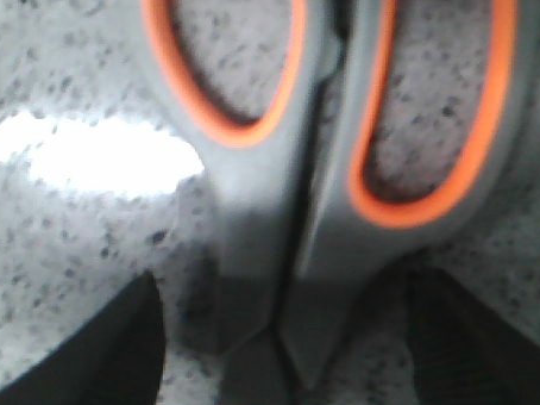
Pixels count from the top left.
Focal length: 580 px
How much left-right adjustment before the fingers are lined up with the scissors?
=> right: 0.1 centimetres
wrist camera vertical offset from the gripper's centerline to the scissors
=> up: 0.9 centimetres
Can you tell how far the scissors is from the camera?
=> 12.1 centimetres
